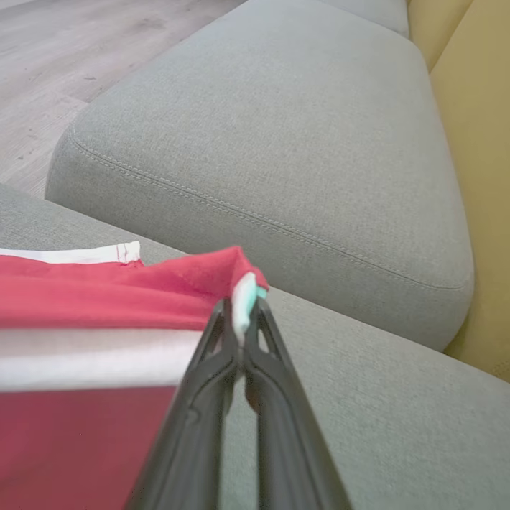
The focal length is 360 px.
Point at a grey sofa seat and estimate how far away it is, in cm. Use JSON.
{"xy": [262, 146], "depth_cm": 43.9}
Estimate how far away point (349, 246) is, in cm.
40.2
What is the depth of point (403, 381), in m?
0.271
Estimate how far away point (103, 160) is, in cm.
40.4
